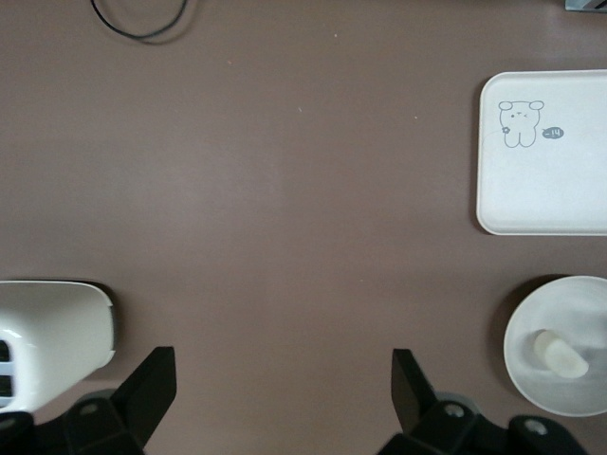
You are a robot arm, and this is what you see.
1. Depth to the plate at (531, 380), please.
51.9cm
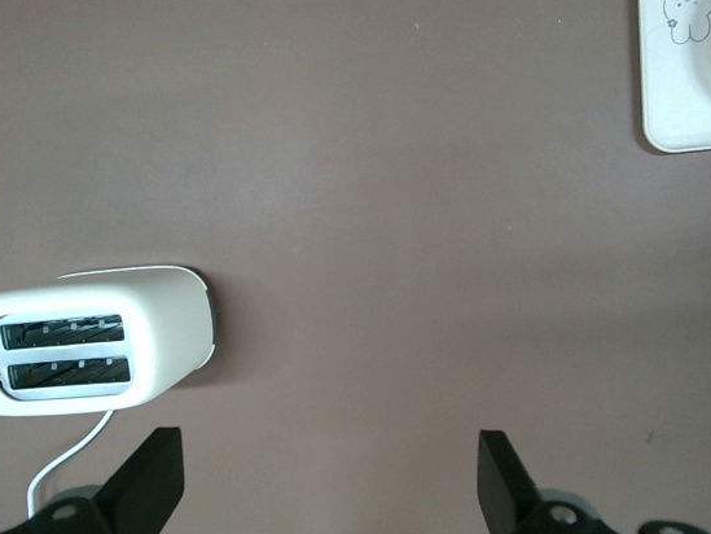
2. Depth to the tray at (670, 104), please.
56.9cm
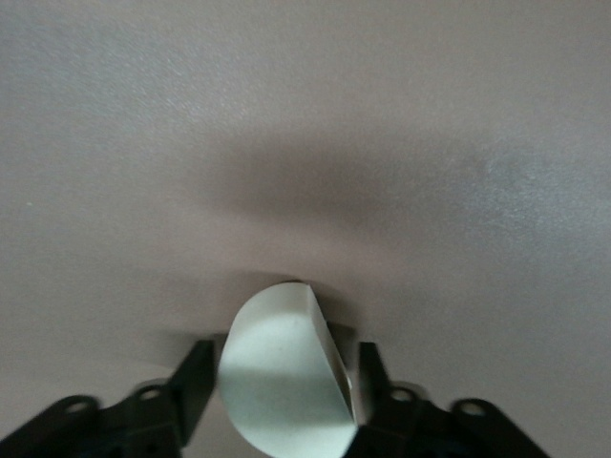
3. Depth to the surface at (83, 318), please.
15.1cm
